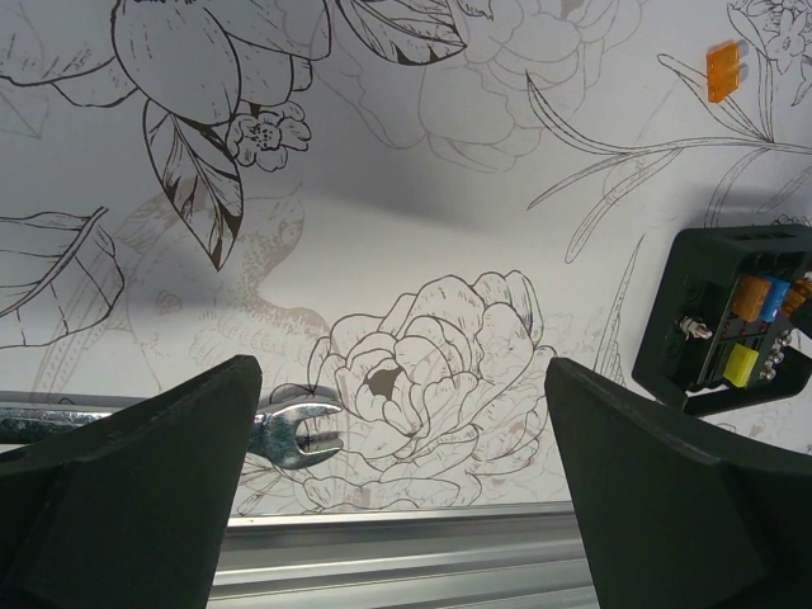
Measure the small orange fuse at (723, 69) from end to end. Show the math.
Physical span ≈ 2.0 cm
Edges: (723, 45), (723, 98)
Span in the image = 98 - 45 = 53 px
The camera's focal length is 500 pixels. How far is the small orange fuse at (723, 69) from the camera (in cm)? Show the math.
Depth = focal length * physical span / span in the image = 500 * 2.0 / 53 = 18.9 cm
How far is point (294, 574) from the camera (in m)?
0.237
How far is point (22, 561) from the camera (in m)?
0.062
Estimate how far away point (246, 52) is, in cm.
13.8
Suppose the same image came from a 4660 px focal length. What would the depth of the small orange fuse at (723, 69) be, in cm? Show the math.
Depth = focal length * physical span / span in the image = 4660 * 2.0 / 53 = 175.8 cm
